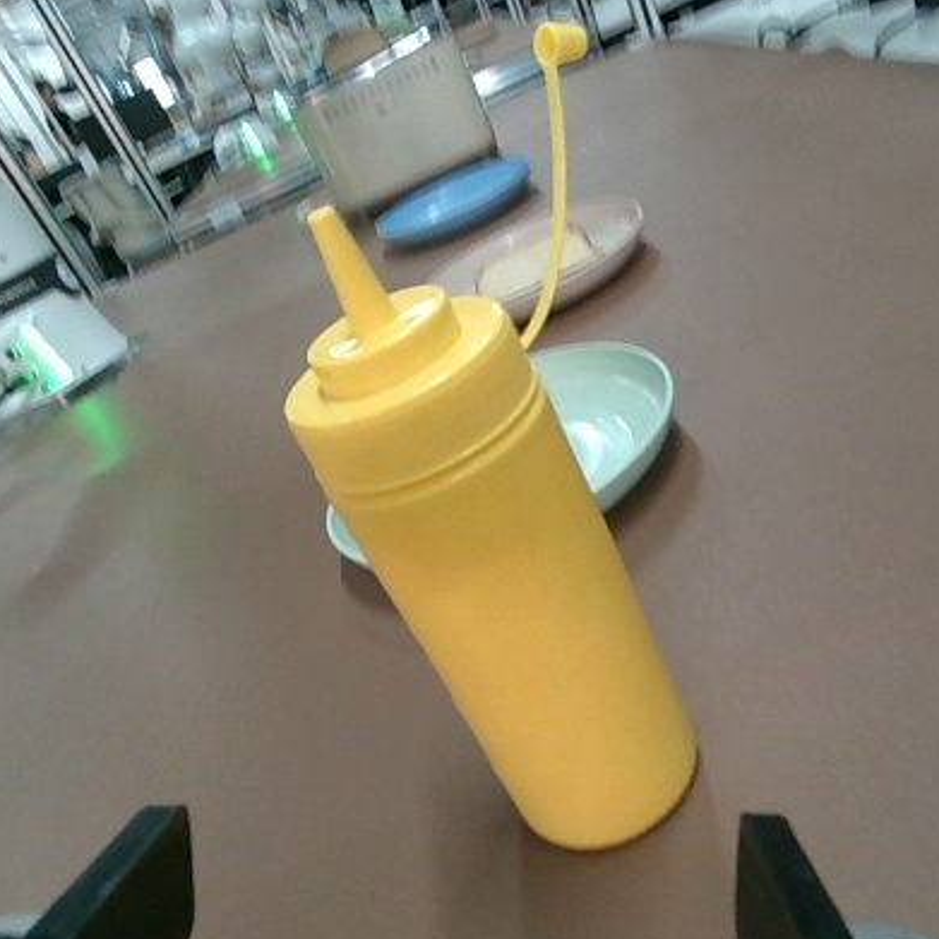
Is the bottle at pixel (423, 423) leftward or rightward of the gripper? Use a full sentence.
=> The bottle at pixel (423, 423) lies to the gripper's left.
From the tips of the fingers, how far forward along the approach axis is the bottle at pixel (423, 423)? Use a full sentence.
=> Depth-wise, along the approach, the bottle at pixel (423, 423) lies in front of the fingers by 54 millimeters.
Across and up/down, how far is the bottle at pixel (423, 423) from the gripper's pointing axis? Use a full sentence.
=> In gripper coordinates, pointing the fingers straight at the bottle at pixel (423, 423) calls for a shift of 14 millimeters to the left and 70 millimeters up.
